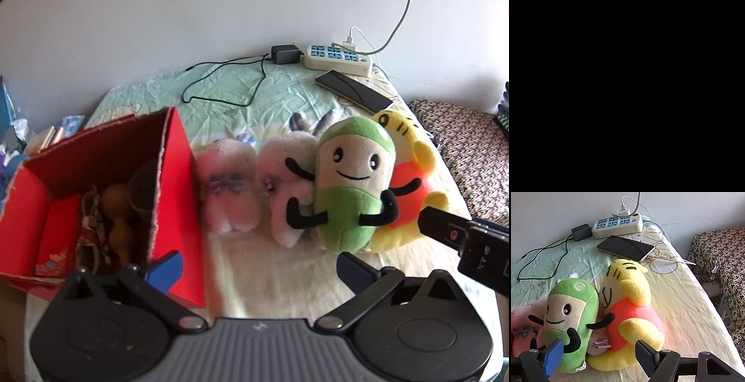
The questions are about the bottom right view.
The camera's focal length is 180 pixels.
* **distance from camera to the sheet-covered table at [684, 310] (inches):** 12.9
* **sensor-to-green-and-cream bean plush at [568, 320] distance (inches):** 8.3
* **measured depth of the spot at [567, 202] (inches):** 22.5
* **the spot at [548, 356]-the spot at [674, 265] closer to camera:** spot at [548, 356]
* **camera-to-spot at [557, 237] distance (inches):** 25.5
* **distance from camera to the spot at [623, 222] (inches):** 22.2
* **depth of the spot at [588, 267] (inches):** 19.0
